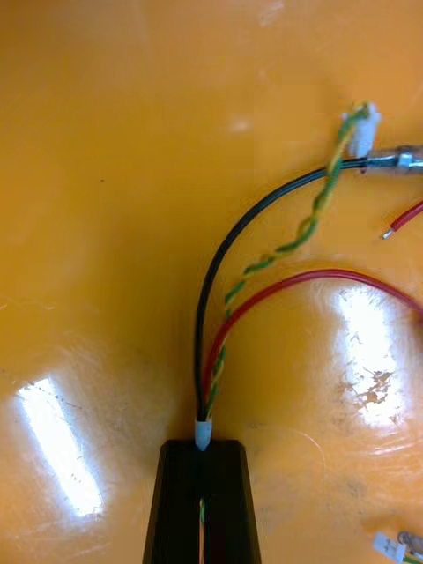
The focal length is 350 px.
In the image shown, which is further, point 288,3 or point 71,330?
point 71,330

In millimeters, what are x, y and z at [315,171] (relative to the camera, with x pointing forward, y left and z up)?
(74, -24, 24)

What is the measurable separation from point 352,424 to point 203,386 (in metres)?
0.04

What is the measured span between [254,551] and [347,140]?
0.09 m

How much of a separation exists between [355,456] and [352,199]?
73 mm

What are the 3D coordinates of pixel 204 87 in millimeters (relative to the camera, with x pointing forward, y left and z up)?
(70, 0, 39)

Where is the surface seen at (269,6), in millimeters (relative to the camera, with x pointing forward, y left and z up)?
(65, -12, 52)

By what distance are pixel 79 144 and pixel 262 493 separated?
10.7 cm

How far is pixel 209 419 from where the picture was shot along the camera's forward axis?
0.10 meters

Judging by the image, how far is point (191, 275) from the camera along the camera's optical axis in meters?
0.08

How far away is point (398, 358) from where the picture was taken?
0.09 m

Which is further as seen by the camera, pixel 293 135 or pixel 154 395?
pixel 154 395

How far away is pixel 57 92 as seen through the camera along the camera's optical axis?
70 mm

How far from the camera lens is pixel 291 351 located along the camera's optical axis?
0.09 metres

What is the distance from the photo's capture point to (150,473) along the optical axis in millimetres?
102

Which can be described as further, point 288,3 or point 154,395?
point 154,395

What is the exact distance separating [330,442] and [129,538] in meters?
0.07

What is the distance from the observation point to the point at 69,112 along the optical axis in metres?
0.07

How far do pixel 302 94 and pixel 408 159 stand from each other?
0.086 ft

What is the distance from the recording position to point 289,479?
10.2cm

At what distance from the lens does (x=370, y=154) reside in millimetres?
73
